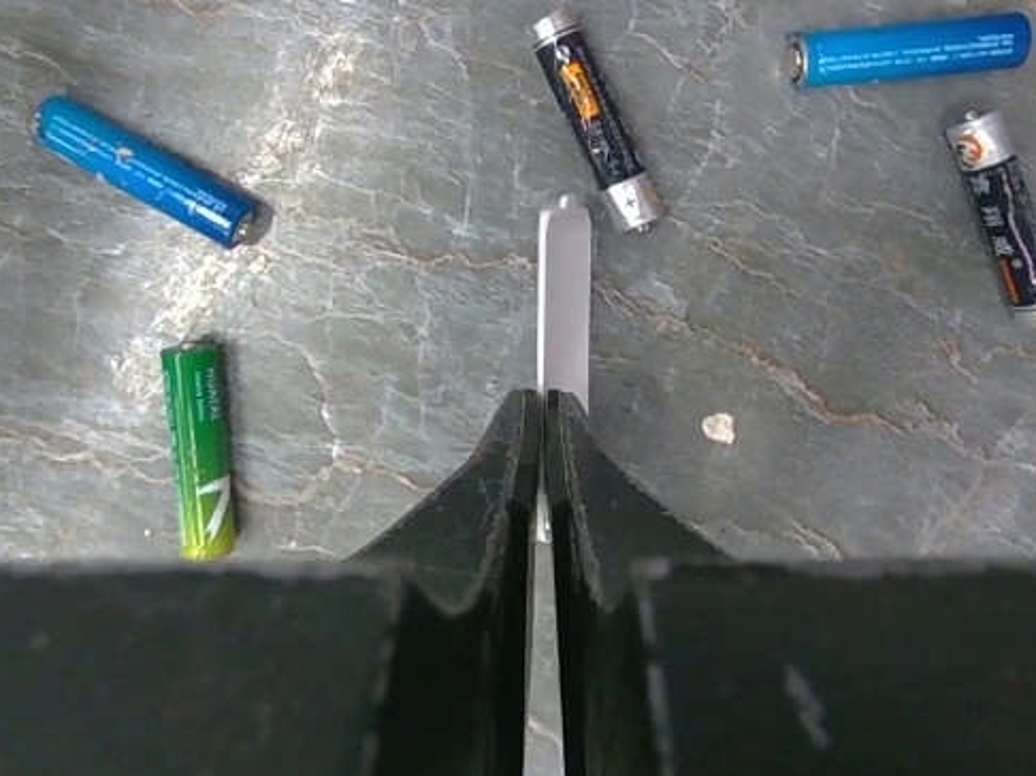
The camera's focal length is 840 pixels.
If I'm looking through this camera, how far away is the dark silver-tipped battery located at (561, 45)?
[1] 6.7 centimetres
[2] 22.6 centimetres
[3] 10.1 centimetres
[4] 15.1 centimetres
Answer: 4
How wide is the bright blue battery located at (150, 173) from the gripper's point of view?
Answer: 1.0 centimetres
If I'm looking through this camera, how far away is the bright blue battery located at (150, 173)?
[1] 15.4 centimetres
[2] 7.1 centimetres
[3] 4.8 centimetres
[4] 10.4 centimetres
Answer: 1
real length of the bright blue battery located at (150, 173)?
[1] 4.4 centimetres
[2] 7.0 centimetres
[3] 11.4 centimetres
Answer: 1
